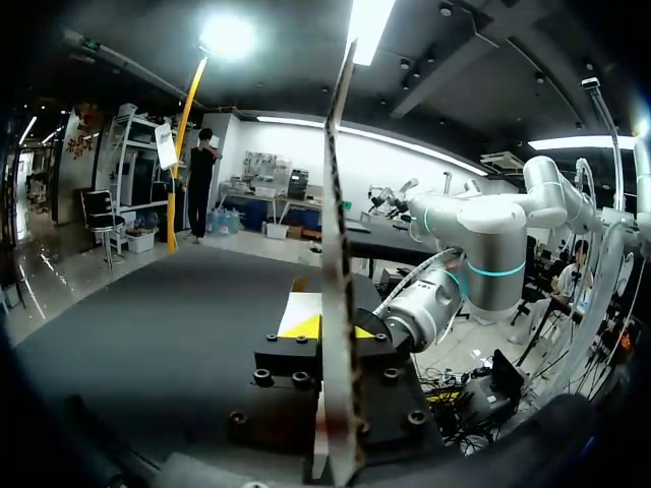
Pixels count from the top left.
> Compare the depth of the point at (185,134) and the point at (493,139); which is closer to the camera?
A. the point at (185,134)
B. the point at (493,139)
A
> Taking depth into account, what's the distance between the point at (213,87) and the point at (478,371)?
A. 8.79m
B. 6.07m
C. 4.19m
B
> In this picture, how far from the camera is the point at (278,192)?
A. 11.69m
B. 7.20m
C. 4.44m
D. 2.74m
C
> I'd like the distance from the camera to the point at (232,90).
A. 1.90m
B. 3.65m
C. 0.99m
B
